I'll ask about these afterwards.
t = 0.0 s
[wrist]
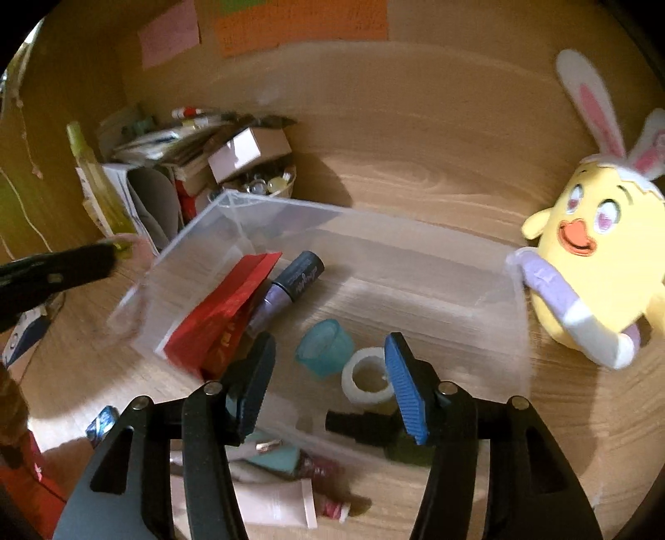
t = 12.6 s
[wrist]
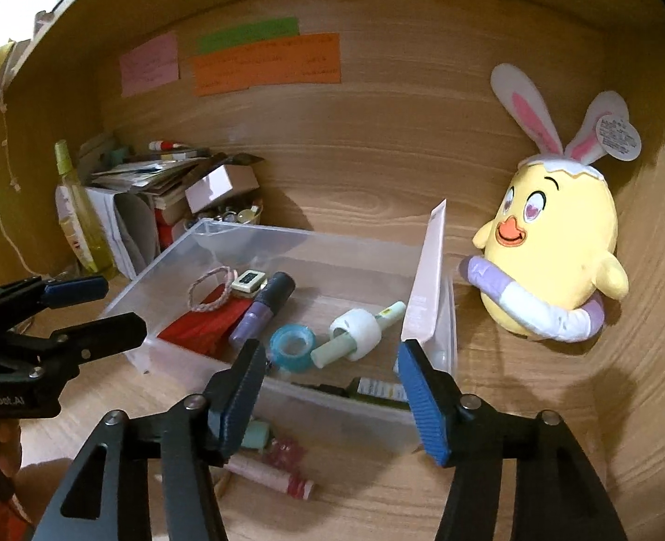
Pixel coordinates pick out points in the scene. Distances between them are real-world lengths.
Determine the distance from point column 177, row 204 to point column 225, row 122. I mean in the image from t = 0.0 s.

11.7cm

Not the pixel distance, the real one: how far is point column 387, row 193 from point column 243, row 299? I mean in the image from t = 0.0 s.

20.9cm

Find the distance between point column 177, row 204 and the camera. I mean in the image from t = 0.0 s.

27.1cm

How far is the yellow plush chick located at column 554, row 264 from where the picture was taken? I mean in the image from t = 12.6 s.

18.1cm

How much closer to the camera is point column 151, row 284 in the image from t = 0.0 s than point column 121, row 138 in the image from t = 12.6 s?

22.4cm

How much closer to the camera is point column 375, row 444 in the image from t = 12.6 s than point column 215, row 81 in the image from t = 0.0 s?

7.6cm

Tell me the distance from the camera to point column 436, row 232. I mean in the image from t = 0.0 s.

17.5cm

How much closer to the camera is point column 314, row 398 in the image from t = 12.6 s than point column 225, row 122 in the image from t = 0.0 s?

11.4cm

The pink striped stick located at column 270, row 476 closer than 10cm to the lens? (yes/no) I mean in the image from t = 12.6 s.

no

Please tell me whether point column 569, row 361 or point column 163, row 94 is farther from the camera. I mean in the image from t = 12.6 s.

point column 163, row 94

